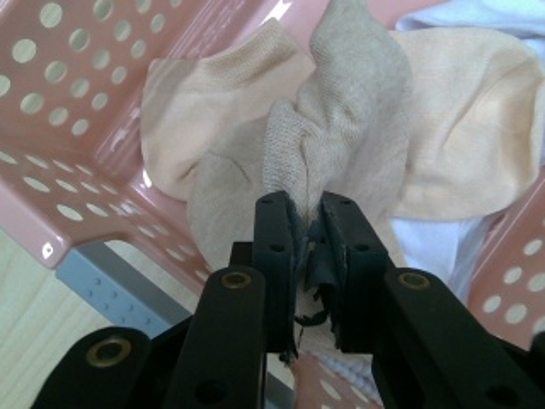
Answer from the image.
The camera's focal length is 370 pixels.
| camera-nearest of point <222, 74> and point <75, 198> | Point <75, 198>. |
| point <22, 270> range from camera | 19 centimetres. |
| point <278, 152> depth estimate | 11 centimetres. |
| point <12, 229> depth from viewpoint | 11 centimetres. |
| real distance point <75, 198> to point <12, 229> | 3 centimetres. |
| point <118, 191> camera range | 17 centimetres. |
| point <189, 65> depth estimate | 18 centimetres. |
